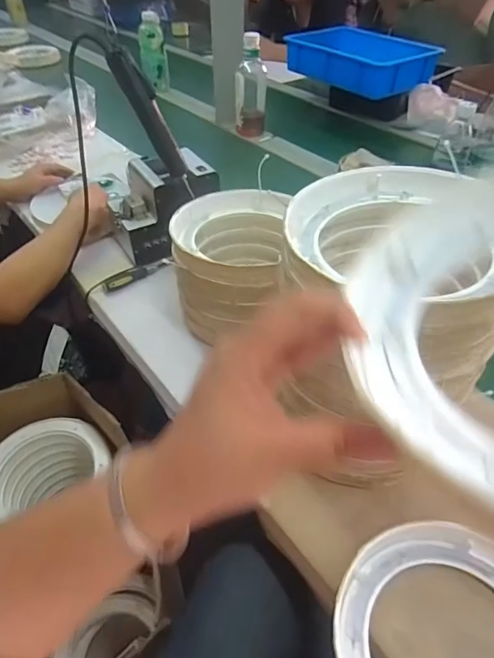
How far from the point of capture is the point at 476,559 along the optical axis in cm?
44.0

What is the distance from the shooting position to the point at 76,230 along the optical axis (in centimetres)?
75.6

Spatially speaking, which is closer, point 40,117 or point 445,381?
point 445,381

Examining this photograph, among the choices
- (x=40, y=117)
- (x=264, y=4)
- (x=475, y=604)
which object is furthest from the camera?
(x=264, y=4)

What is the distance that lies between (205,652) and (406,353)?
0.439m

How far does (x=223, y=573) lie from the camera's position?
20.48 inches

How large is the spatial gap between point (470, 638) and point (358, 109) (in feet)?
4.282

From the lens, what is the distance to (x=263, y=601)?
19.82 inches

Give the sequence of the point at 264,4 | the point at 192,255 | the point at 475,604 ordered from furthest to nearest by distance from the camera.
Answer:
the point at 264,4 → the point at 192,255 → the point at 475,604

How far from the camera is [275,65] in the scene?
5.059ft

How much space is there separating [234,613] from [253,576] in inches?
1.66

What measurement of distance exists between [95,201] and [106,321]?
222 millimetres

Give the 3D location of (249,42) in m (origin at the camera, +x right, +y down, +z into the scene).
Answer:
(0.006, -0.681, 1.063)

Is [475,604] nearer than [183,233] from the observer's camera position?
Yes

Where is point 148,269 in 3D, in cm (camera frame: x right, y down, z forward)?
(-17.5, -10.6, 79.1)

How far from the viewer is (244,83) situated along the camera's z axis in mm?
1115

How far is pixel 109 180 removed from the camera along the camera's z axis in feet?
3.268

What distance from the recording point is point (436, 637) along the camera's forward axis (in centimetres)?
40.7

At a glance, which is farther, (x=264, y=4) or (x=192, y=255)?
(x=264, y=4)

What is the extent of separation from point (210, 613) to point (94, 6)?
2.494 m

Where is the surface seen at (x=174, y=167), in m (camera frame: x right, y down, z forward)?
(-0.117, -0.260, 0.721)

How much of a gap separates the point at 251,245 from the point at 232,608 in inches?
19.45

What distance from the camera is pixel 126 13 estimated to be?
2.094 m
